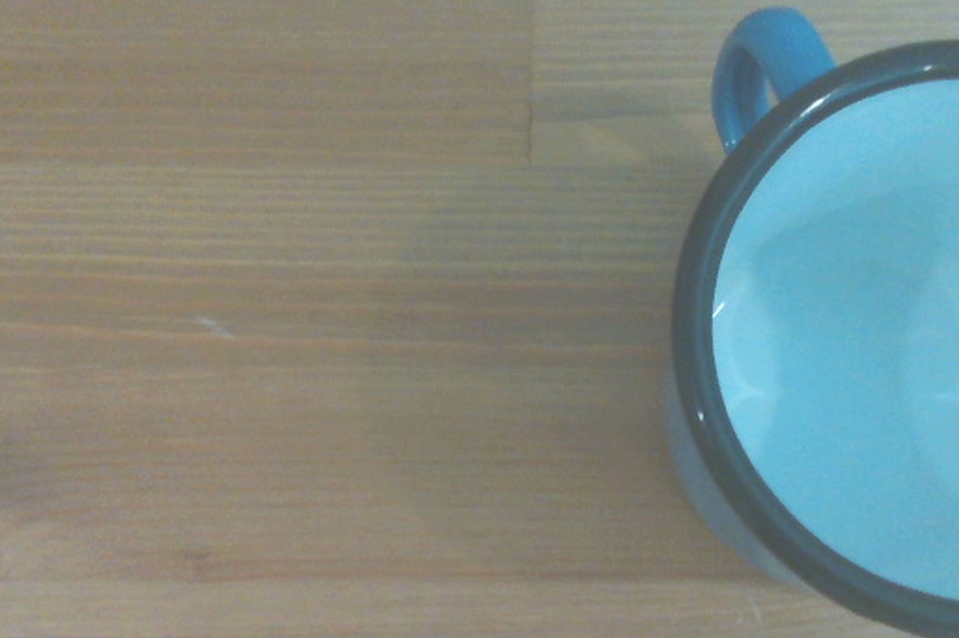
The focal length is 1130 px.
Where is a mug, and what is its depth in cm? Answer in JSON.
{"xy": [924, 336], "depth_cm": 23.9}
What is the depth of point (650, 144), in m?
0.26
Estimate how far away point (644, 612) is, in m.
0.24
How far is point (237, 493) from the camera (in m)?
0.24
